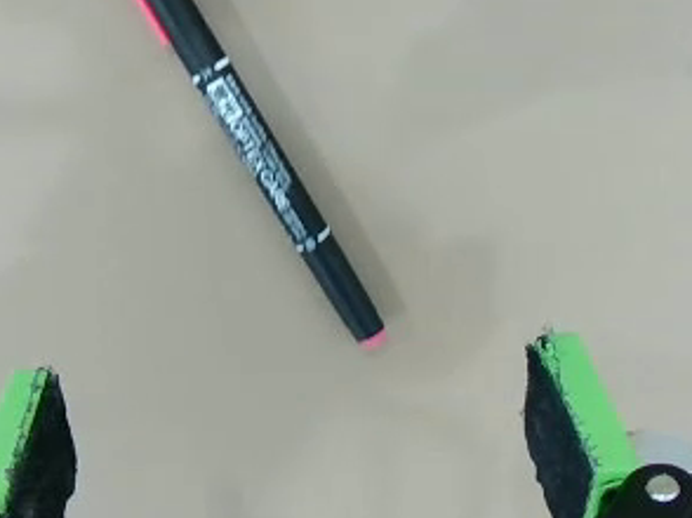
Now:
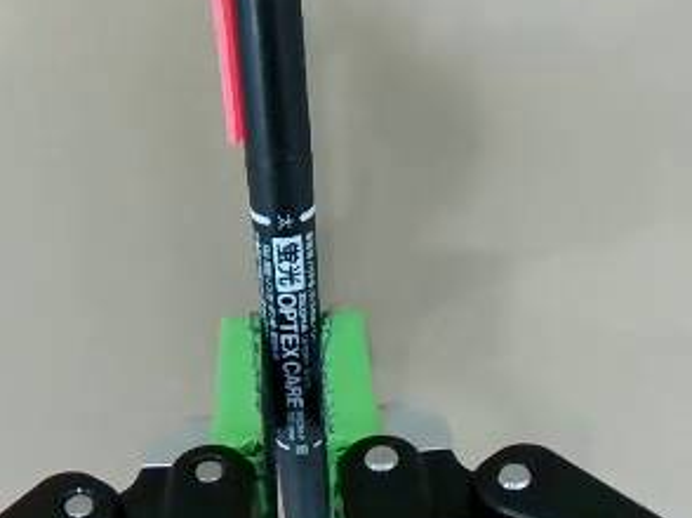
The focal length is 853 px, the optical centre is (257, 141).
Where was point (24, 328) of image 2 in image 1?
[100, 192]
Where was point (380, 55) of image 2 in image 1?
out of view
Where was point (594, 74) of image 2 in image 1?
out of view
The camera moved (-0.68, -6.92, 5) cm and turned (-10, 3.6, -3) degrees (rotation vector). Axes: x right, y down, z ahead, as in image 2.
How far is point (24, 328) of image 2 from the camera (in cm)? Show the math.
Same point in image 1: (100, 192)
Lens distortion: too large to triangulate
Depth ≈ 17.7 cm
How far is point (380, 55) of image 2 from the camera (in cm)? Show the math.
Same point in image 1: out of view, so can't triangulate
Depth ≈ 15.3 cm
